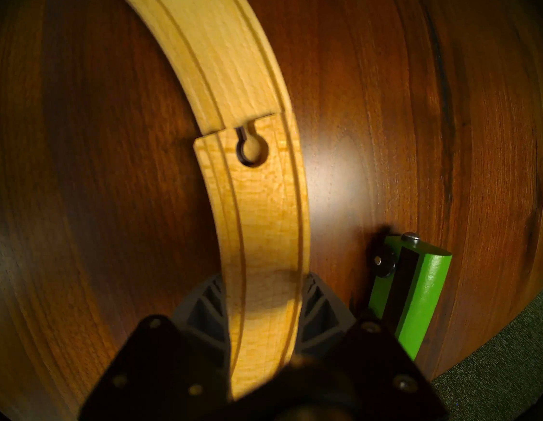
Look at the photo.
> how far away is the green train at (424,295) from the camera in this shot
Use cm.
11 cm
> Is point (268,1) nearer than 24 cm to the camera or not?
yes
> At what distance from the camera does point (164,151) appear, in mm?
101 mm
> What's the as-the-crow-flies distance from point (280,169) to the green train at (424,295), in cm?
10 cm
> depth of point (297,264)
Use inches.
4 in
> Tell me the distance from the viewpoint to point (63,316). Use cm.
10 cm
